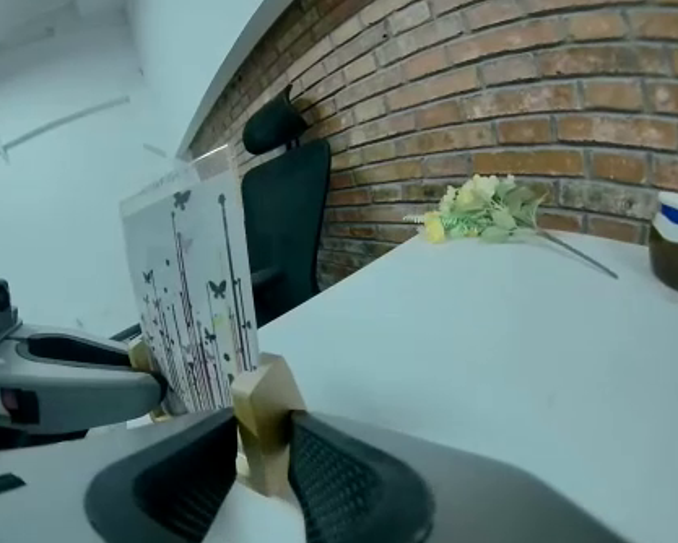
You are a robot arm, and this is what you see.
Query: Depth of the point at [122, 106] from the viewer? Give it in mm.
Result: 1408
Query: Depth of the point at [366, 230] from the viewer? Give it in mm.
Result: 838
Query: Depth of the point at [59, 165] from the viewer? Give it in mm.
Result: 1131
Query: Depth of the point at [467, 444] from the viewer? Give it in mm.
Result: 121
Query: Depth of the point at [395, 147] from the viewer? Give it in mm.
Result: 639
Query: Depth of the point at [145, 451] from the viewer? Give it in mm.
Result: 45
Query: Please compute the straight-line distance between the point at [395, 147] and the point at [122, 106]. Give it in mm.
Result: 2380
